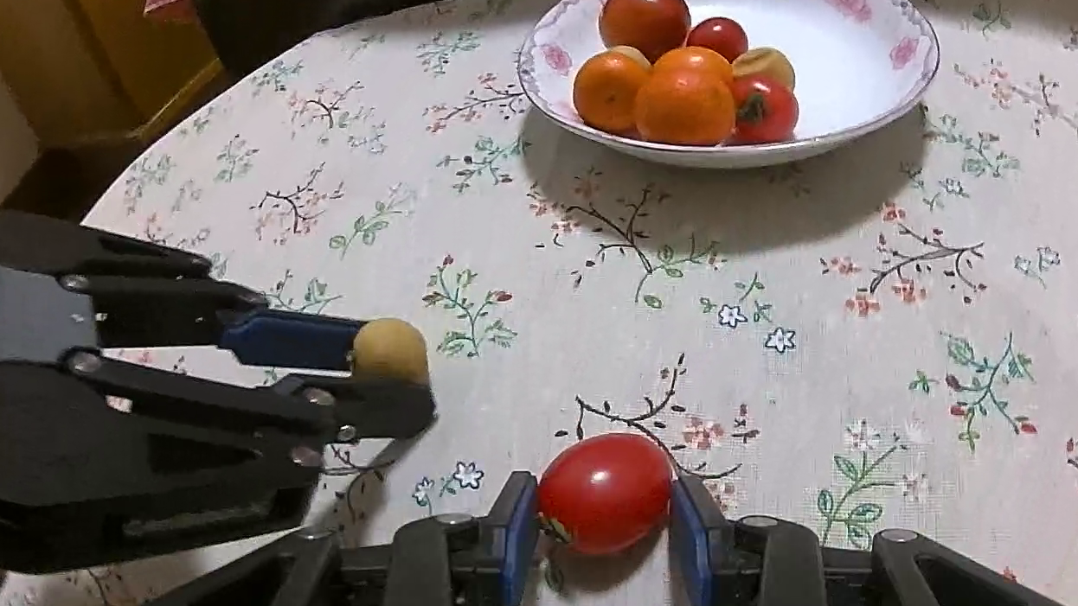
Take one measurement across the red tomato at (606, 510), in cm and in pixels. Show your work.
Actual size: about 2.8 cm
Endpoints: (606, 433), (606, 555)
Size in the image = 555 - 433 = 122 px
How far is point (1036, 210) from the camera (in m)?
0.20
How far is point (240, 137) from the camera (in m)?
0.34
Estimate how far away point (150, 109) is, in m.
0.71
